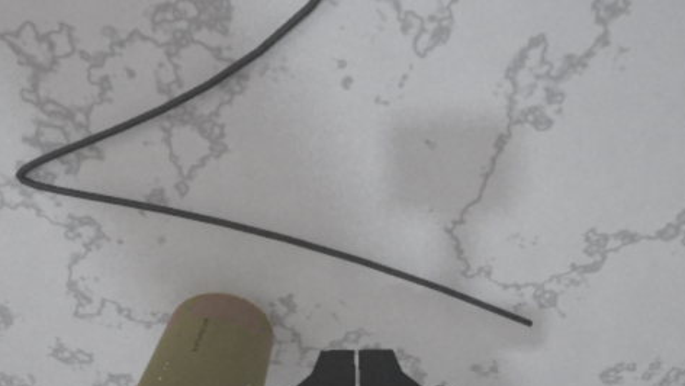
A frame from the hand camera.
**distance camera the surface at (x=240, y=15)
Reply in plain English.**
The surface at (x=240, y=15) sits about 0.186 m away.

**I want to know how far the surface at (x=656, y=367) is from the camera. Reply in plain English.**
Estimated at 0.264 m.

**what is distance of the can at pixel (x=201, y=380) to the camera
Reply in plain English.**
Looks like 0.193 m.

**Between the can at pixel (x=201, y=380) and the surface at (x=534, y=169), how far is it? Reply in plain English.**
0.164 m

